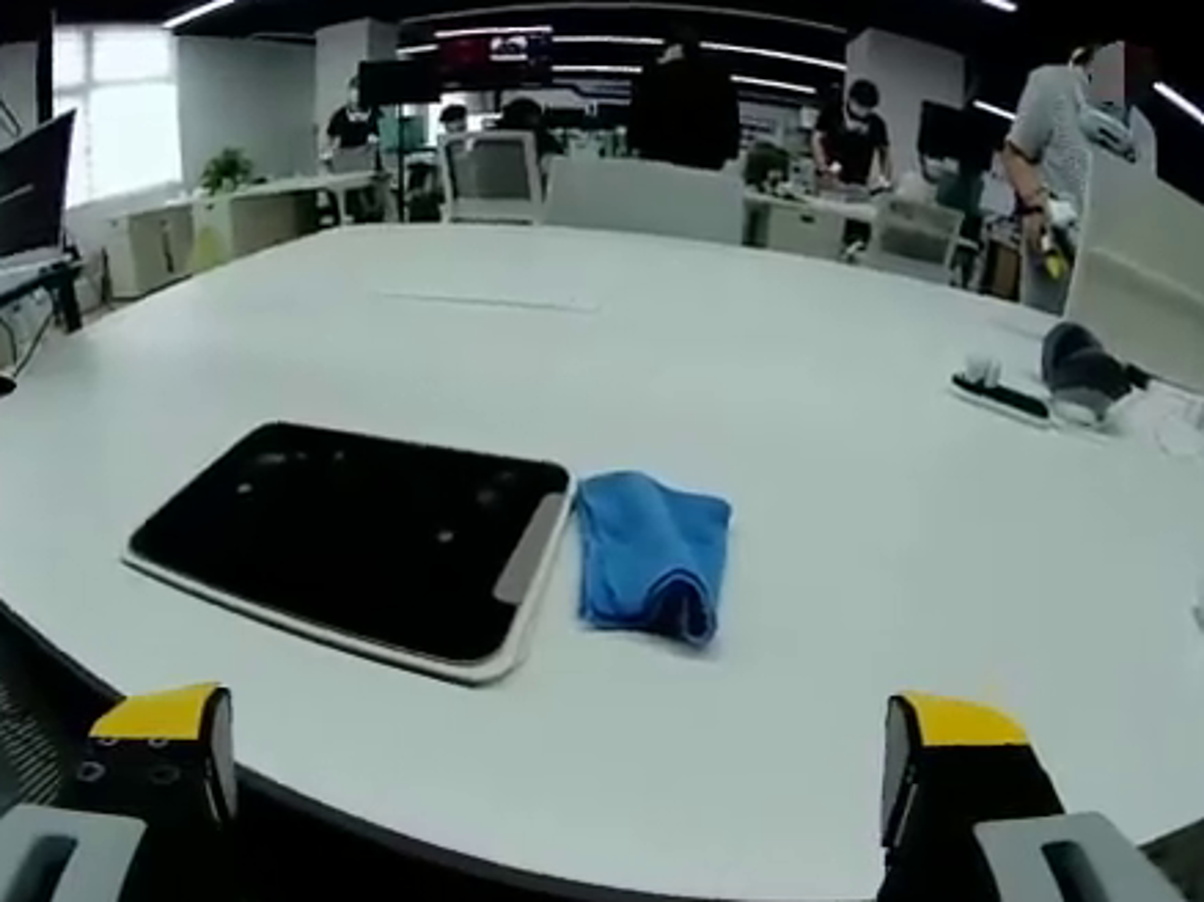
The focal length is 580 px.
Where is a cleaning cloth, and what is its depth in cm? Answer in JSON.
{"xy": [655, 551], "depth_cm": 24.3}
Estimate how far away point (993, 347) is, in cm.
62.5
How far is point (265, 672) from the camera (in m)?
0.21
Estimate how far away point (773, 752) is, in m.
0.18
